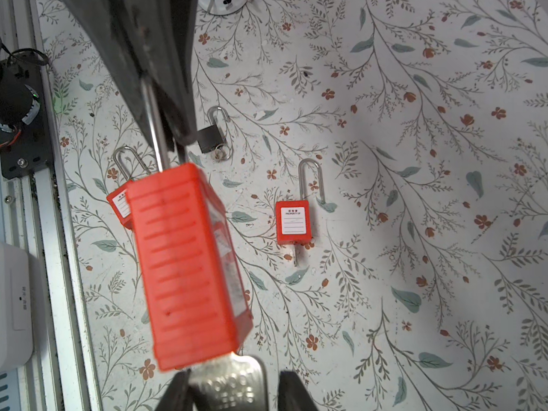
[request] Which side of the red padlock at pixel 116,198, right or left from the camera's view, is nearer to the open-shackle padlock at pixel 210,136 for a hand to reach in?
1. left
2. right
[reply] 2
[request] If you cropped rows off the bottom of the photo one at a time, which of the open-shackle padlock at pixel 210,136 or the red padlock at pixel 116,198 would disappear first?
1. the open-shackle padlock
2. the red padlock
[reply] 2
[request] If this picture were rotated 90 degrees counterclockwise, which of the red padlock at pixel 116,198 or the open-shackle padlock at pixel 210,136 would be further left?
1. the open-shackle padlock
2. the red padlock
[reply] 1
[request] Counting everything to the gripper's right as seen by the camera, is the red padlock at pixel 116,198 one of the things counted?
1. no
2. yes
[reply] 1
